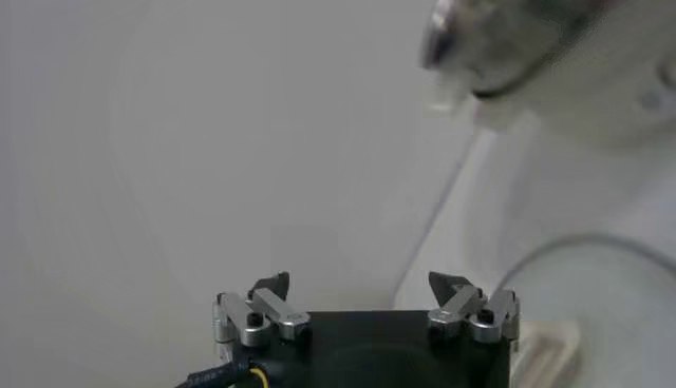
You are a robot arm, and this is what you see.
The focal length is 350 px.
Operator: When you look at this picture and think about how far things are from the camera, which would you say is nearer, the surface at column 36, row 190 or the surface at column 471, row 237?
Robot: the surface at column 471, row 237
Operator: Camera distance of the surface at column 621, row 57 (inches)? Roughly is fine.
Robot: ~11 inches
Operator: Any idea how far the surface at column 621, row 57 is from the surface at column 471, row 237 (inches)? Roughly is fine.
Robot: ~14 inches
Operator: Find the distance between the surface at column 179, row 129 and the camera. Report lengths in inches. Roughly is fine.
Robot: ~28 inches
